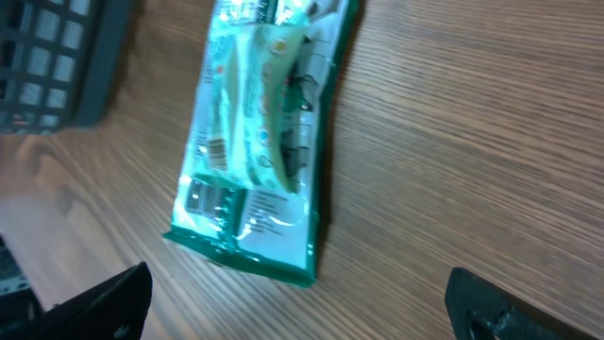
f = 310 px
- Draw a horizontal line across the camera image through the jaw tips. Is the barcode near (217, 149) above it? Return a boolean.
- True.
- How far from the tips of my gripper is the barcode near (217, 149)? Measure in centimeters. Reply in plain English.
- Roughly 13.6 cm.
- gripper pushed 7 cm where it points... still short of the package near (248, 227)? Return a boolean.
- True
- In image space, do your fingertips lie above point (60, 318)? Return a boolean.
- True.
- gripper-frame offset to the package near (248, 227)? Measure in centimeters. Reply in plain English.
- Go 3.8 cm left, 6.3 cm down and 11.8 cm forward.
